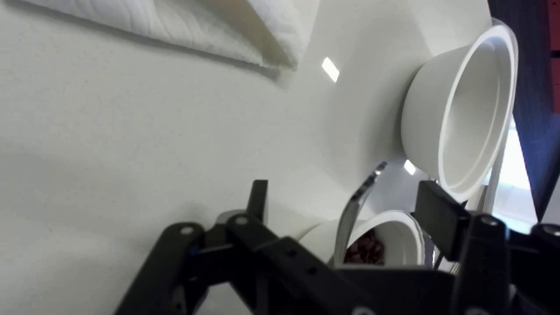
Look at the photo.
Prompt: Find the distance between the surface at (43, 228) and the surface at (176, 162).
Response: 6.2 cm

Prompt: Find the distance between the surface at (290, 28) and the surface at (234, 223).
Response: 10.6 cm

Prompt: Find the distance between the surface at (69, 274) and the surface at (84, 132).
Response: 6.7 cm

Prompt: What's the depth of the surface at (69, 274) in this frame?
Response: 14.7 cm

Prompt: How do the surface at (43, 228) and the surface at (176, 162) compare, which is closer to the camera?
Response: the surface at (43, 228)

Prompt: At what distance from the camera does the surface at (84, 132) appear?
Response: 13.7 cm

